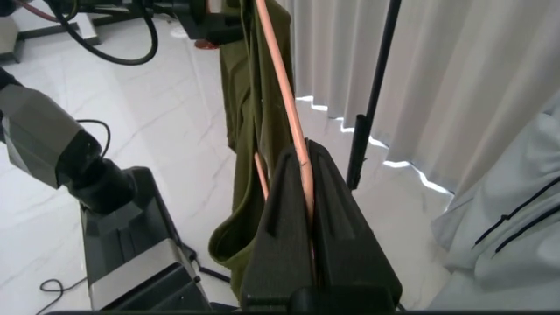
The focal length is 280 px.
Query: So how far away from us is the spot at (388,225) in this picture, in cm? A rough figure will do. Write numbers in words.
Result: One hundred thirty-seven centimetres.
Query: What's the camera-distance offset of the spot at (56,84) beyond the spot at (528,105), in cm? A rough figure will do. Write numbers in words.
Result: One hundred fifty-four centimetres.
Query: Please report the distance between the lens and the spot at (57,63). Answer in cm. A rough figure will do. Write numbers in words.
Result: Two hundred seventy-eight centimetres.
